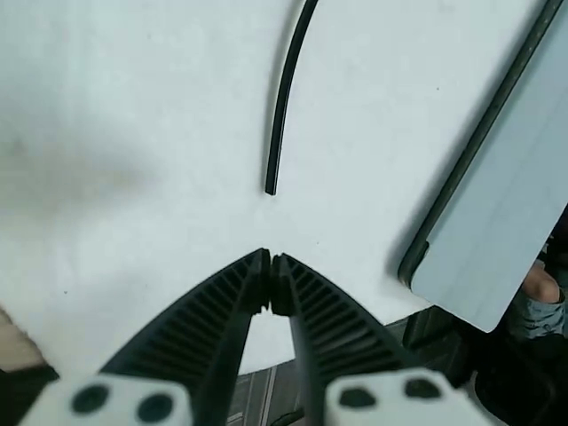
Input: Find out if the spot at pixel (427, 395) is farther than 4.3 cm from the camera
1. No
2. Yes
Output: 2
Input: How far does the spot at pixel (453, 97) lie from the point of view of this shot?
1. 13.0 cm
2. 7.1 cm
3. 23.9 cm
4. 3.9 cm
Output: 3
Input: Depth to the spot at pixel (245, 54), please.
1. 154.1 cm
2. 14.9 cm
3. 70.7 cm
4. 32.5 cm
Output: 2
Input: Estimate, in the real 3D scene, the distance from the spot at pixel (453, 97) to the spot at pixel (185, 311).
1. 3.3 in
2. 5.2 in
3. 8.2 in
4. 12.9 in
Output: 3
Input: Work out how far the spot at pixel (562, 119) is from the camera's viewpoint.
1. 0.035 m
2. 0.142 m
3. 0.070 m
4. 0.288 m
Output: 4
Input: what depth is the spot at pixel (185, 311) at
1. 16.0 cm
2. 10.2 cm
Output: 2
